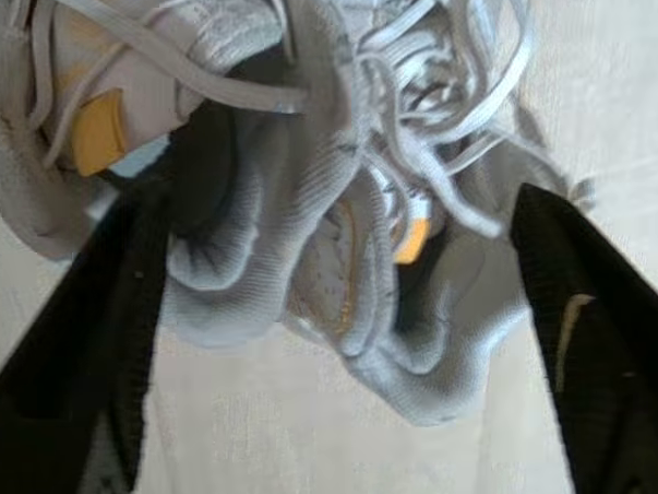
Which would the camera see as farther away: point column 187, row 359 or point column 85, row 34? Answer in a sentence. Looking at point column 187, row 359 and point column 85, row 34, the one further back is point column 187, row 359.
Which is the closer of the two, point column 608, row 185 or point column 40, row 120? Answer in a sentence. For point column 608, row 185 versus point column 40, row 120, closer to the camera is point column 40, row 120.
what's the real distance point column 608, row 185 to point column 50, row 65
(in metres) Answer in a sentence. The estimated distance from point column 50, row 65 to point column 608, row 185 is 0.33 metres.
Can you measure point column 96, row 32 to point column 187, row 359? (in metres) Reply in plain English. Straight-line distance, point column 96, row 32 to point column 187, row 359: 0.24 metres.
